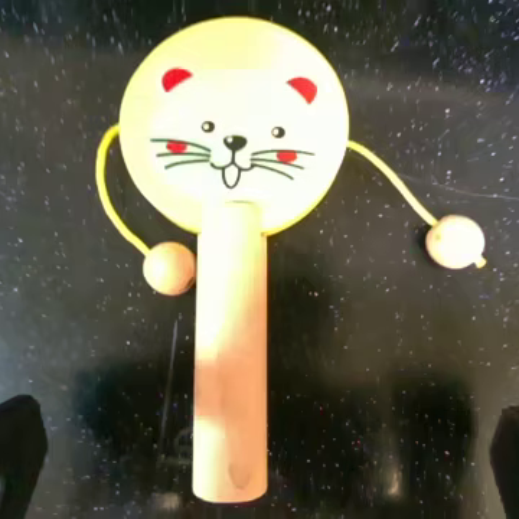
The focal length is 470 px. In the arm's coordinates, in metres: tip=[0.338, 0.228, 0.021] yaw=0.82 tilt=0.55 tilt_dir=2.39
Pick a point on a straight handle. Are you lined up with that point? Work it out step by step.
Straight handle: at (229, 359)
Where the gripper would land: (270, 430)
Error right in the image ≈ -0.008 m
Error up in the image ≈ 0.014 m
Image right, in the arm's axes = (cos(yaw), sin(yaw)) = (cos(0.82), sin(0.82)) = (0.682, 0.731)
Image up, in the arm's axes = (-sin(yaw), cos(yaw)) = (-0.731, 0.682)
Move = error right · image right + error up · image up = -0.008 · (0.682, 0.731) + 0.014 · (-0.731, 0.682) = (-0.016, 0.004) m
New position = tip + move = (0.338, 0.228) + (-0.016, 0.004) = (0.322, 0.232) m
Distance to move = √((-0.016)² + 0.004²) = 0.016 m
Lined up (within 0.02 m)? 0.016 < 0.02, so yes
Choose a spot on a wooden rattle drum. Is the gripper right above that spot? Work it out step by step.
Wooden rattle drum: at (235, 130)
Where the gripper would land: (270, 430)
Error right in the image ≈ -0.009 m
Error up in the image ≈ 0.063 m
Image right, in the arm's axes = (cos(yaw), sin(yaw)) = (cos(0.82), sin(0.82)) = (0.682, 0.731)
Image up, in the arm's axes = (-sin(yaw), cos(yaw)) = (-0.731, 0.682)
Move = error right · image right + error up · image up = -0.009 · (0.682, 0.731) + 0.063 · (-0.731, 0.682) = (-0.052, 0.036) m
New position = tip + move = (0.338, 0.228) + (-0.052, 0.036) = (0.286, 0.264) m
Distance to move = √((-0.052)² + 0.036²) = 0.063 m
Lined up (within 0.02 m)? 0.063 ≥ 0.02, so no
